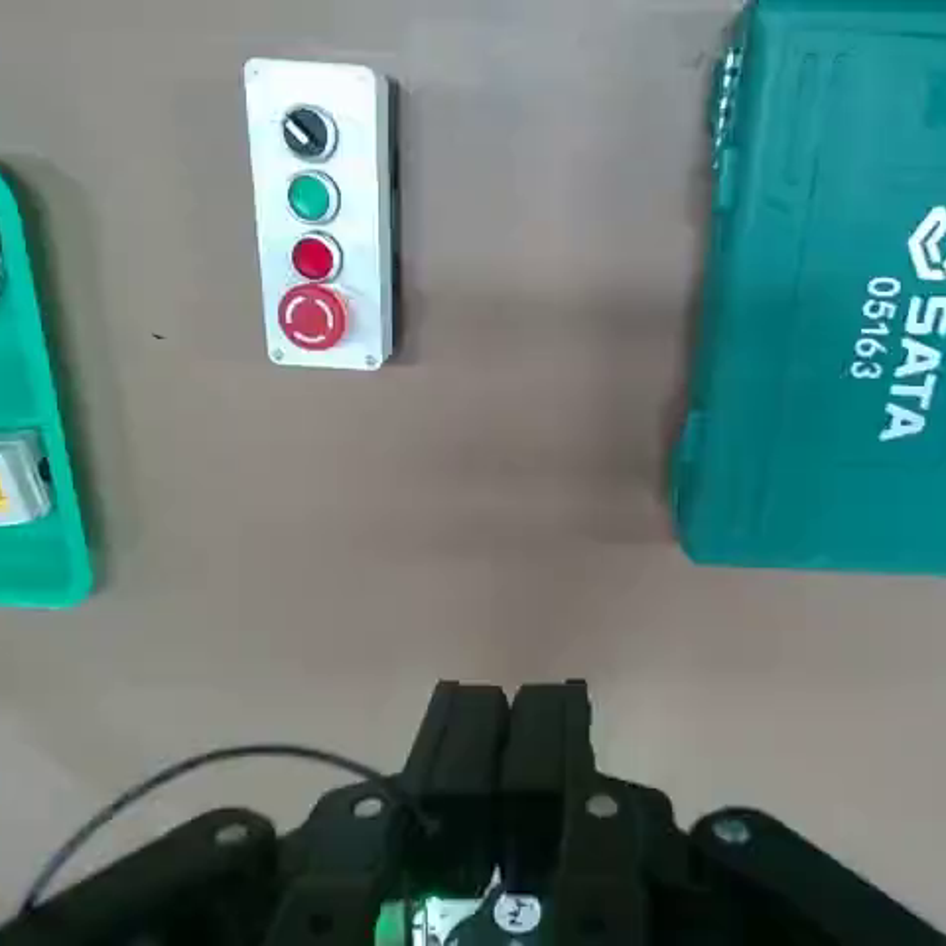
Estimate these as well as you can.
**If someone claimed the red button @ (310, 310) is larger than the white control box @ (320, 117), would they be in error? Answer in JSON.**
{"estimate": "yes"}

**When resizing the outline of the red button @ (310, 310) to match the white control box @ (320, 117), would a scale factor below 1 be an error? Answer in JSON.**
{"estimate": "yes"}

